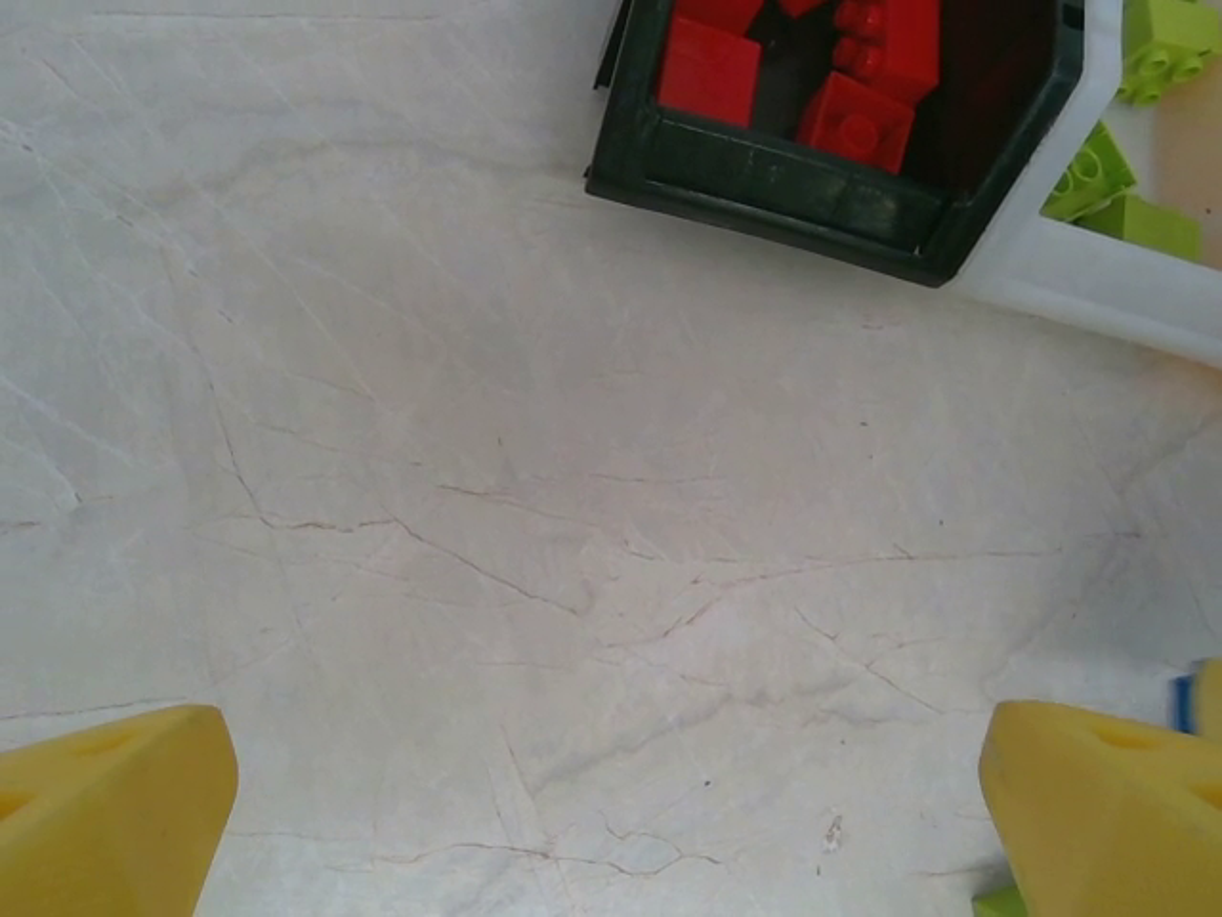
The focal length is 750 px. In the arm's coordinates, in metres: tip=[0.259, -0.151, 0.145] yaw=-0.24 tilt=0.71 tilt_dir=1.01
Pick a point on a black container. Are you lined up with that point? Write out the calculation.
Black container: pixel (909, 224)
Going straight down, the gripper lands at: (486, 675)
Offset right in the image ≈ 0.118 m
Offset up in the image ≈ 0.132 m
Image right, in the arm's axes = (cos(yaw), sin(yaw)) = (cos(-0.24), sin(-0.24)) = (0.971, -0.238)
Image up, in the arm's axes = (-sin(yaw), cos(yaw)) = (0.238, 0.971)
Move = offset right * image right + offset up * image up = 0.118 * (0.971, -0.238) + 0.132 * (0.238, 0.971) = (0.146, 0.100) m
Target = tip + move = (0.259, -0.151) + (0.146, 0.100) = (0.405, -0.051) m
Length of the move = sqrt(0.146^2 + 0.100^2) = 0.177 m
Lined up (within 0.02 m)? 0.177 >= 0.02, so no
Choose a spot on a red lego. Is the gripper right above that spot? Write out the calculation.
Red lego: pixel (850, 123)
Going straight down, the gripper lands at: (486, 675)
Offset right in the image ≈ 0.110 m
Offset up in the image ≈ 0.174 m
Image right, in the arm's axes = (cos(yaw), sin(yaw)) = (cos(-0.24), sin(-0.24)) = (0.971, -0.238)
Image up, in the arm's axes = (-sin(yaw), cos(yaw)) = (0.238, 0.971)
Move = offset right * image right + offset up * image up = 0.110 * (0.971, -0.238) + 0.174 * (0.238, 0.971) = (0.148, 0.143) m
Target = tip + move = (0.259, -0.151) + (0.148, 0.143) = (0.407, -0.008) m
Length of the move = sqrt(0.148^2 + 0.143^2) = 0.206 m
Lined up (within 0.02 m)? 0.206 >= 0.02, so no
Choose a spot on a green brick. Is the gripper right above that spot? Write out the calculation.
Green brick: pixel (1131, 218)
Going straight down, the gripper lands at: (486, 675)
Offset right in the image ≈ 0.207 m
Offset up in the image ≈ 0.146 m
Image right, in the arm's axes = (cos(yaw), sin(yaw)) = (cos(-0.24), sin(-0.24)) = (0.971, -0.238)
Image up, in the arm's axes = (-sin(yaw), cos(yaw)) = (0.238, 0.971)
Move = offset right * image right + offset up * image up = 0.207 * (0.971, -0.238) + 0.146 * (0.238, 0.971) = (0.236, 0.092) m
Target = tip + move = (0.259, -0.151) + (0.236, 0.092) = (0.495, -0.059) m
Length of the move = sqrt(0.236^2 + 0.092^2) = 0.253 m
Lined up (within 0.02 m)? 0.253 >= 0.02, so no
